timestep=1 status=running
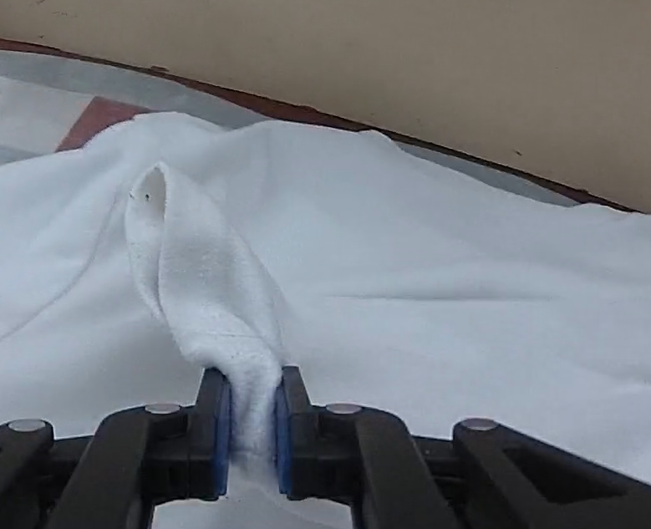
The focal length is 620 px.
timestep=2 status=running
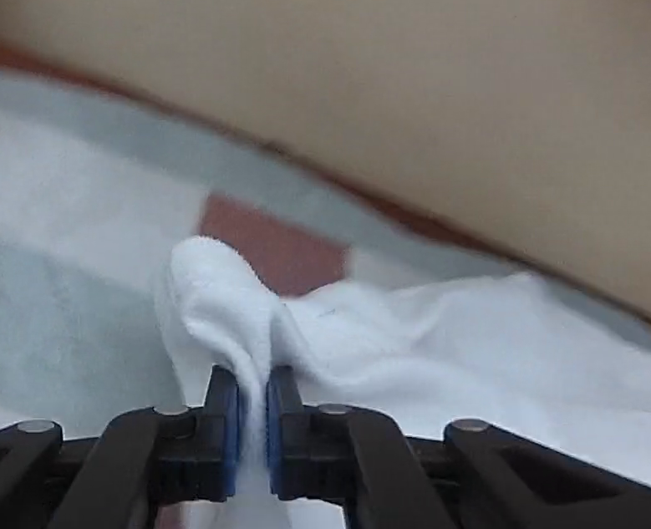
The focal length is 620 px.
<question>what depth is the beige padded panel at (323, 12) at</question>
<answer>258 millimeters.</answer>
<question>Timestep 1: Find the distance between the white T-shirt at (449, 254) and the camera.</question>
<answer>291 millimeters.</answer>
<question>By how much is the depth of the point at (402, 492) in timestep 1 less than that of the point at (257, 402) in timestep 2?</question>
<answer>55 millimeters.</answer>
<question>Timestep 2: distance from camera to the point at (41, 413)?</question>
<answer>166 millimeters.</answer>
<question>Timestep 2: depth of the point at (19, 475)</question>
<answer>74 millimeters.</answer>
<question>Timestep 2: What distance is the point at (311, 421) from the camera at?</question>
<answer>110 millimeters.</answer>
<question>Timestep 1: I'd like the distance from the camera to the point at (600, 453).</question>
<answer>227 millimeters.</answer>
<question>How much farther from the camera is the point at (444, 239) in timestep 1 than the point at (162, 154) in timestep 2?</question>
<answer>42 millimeters.</answer>
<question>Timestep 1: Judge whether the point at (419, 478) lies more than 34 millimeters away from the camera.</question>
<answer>Yep.</answer>
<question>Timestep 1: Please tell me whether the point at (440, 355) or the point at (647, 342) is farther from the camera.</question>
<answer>The point at (647, 342).</answer>
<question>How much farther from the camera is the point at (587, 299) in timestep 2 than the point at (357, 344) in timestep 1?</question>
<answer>130 millimeters.</answer>
